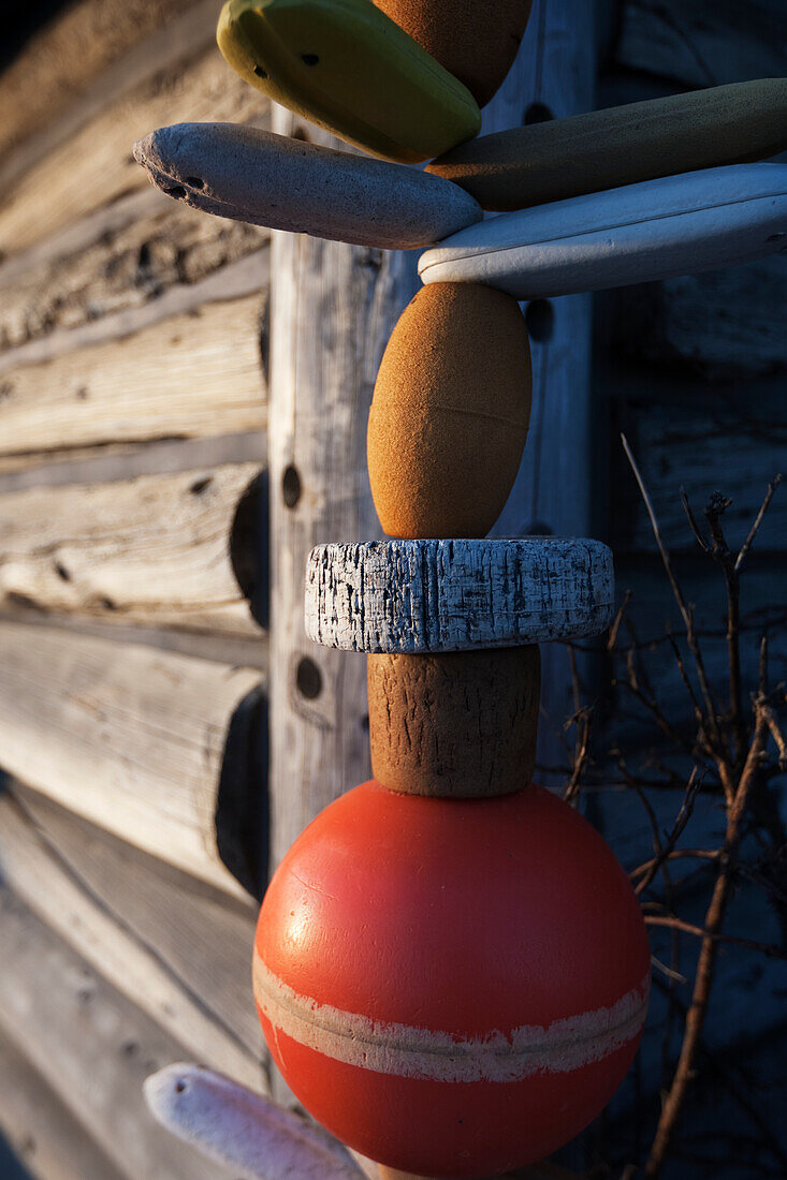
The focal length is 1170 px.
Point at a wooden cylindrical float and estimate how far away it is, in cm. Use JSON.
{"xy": [454, 721], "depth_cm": 60.0}
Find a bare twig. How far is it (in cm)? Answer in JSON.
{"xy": [680, 602], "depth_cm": 70.1}
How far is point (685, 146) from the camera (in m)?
0.561
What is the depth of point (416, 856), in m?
0.578
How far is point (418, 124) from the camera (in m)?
0.585
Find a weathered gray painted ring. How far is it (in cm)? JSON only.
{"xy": [457, 593], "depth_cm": 56.2}
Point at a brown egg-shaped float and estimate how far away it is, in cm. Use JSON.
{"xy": [450, 413], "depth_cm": 57.7}
